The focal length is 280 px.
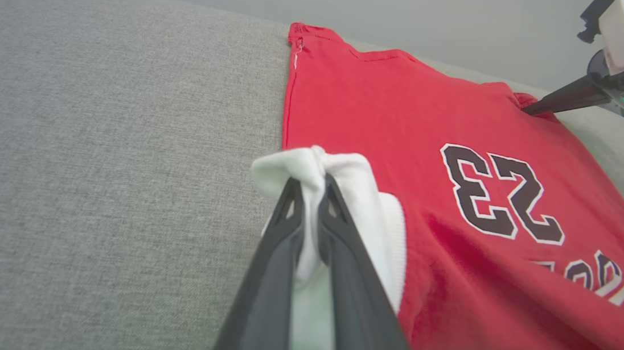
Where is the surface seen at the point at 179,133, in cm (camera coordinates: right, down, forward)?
(-8.4, -2.7, 17.2)

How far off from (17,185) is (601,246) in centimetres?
37.8

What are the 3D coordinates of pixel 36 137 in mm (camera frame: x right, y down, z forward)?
(-156, -21, 145)

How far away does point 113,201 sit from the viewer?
0.447 feet

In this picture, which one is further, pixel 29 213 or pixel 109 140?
pixel 109 140

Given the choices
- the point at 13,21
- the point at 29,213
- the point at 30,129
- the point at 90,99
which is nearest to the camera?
the point at 29,213

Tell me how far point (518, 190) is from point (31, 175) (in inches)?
12.62

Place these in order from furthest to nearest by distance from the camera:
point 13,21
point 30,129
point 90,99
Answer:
point 13,21, point 90,99, point 30,129

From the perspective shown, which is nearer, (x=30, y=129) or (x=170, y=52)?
(x=30, y=129)

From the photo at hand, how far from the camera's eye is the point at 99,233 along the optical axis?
0.415 ft

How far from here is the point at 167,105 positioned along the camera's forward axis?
0.601 ft

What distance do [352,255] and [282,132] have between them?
0.137 meters

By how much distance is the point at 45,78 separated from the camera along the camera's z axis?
172 millimetres

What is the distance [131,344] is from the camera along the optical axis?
108mm

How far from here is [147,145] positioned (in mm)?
160

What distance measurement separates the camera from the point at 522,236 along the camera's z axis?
0.636 feet

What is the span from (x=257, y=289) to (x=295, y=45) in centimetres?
25.9

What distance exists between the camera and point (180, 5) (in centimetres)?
29.1

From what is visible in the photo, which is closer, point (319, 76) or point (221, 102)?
point (221, 102)

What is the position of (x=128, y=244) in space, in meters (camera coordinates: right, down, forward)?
(-0.087, 0.033, 0.128)

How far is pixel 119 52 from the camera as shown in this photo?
206mm

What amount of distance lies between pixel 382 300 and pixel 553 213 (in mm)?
232

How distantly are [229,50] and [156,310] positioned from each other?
0.215m
